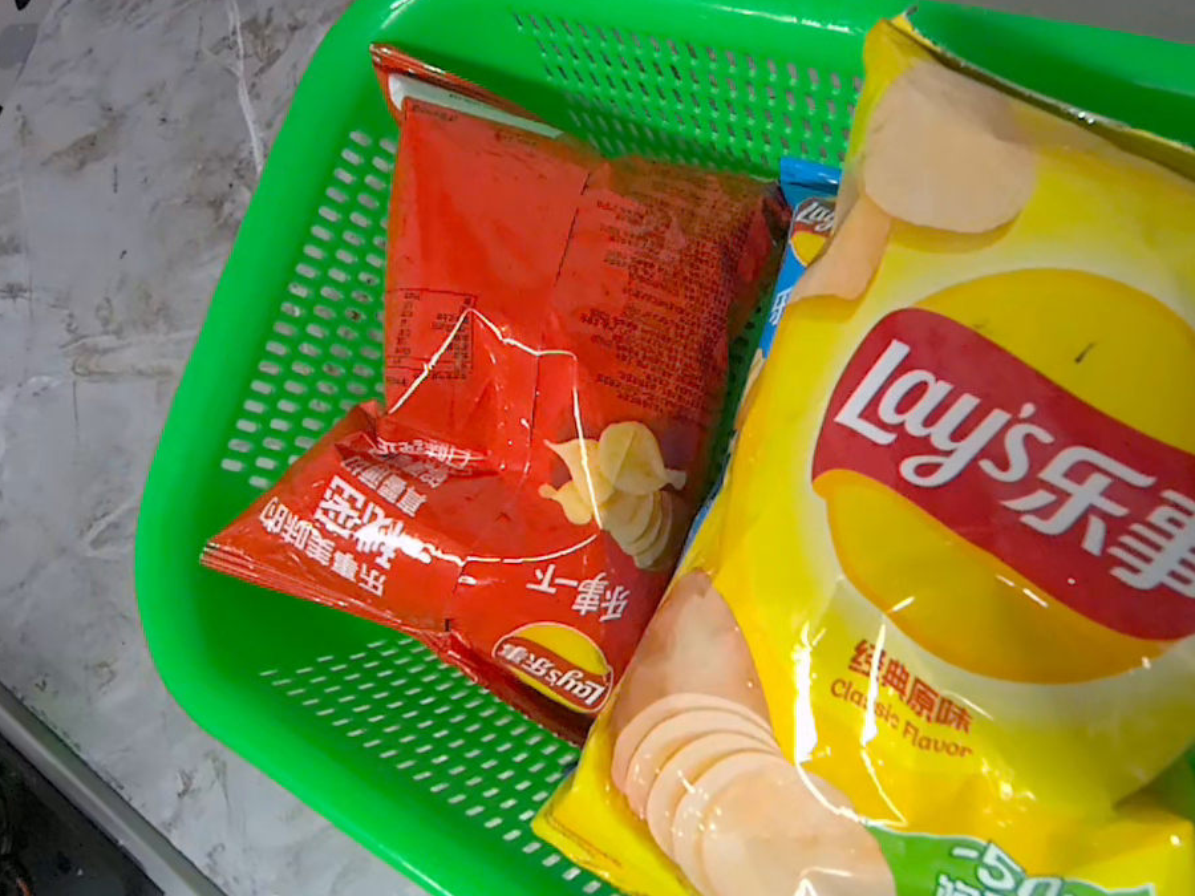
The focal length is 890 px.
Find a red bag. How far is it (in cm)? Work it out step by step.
Pixel: (486, 513)
Edge pixels: (414, 633), (586, 148)
Span in the image = √((586 - 414)² + (633 - 148)²) = 515 px
Actual span ≈ 16.5 cm
Distance from the camera = focal length × actual span / span in the image = 890 × 16.5 / 515 = 28.5 cm
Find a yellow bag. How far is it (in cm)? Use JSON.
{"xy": [1123, 408], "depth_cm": 16.3}
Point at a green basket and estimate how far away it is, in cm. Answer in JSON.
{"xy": [699, 65], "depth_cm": 29.6}
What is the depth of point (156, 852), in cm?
41.9
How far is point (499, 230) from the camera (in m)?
0.290
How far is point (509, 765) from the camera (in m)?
0.302
